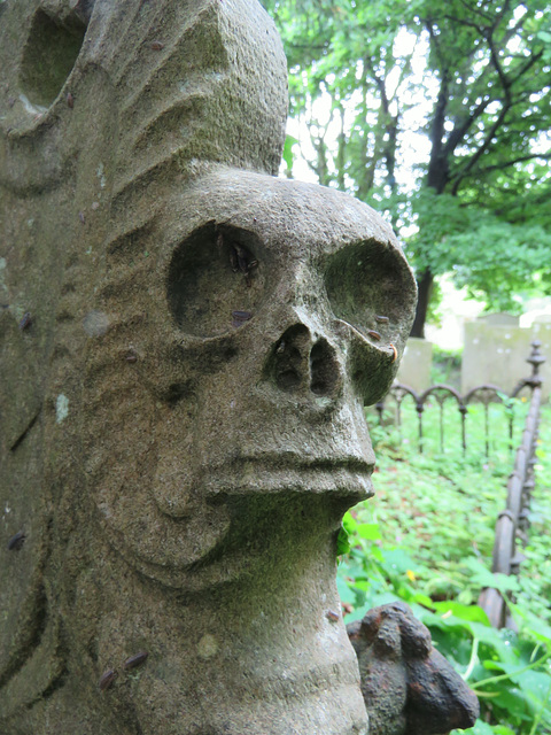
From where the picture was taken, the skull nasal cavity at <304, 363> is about 15.2 in away.
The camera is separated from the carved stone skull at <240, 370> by 15.4 in.
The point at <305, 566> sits 16.3 in from the camera.
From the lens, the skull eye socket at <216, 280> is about 16.2 in away.
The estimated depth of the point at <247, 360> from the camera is 15.3 in.
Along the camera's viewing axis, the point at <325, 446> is 15.2 in out.
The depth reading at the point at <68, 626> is 16.1 in.
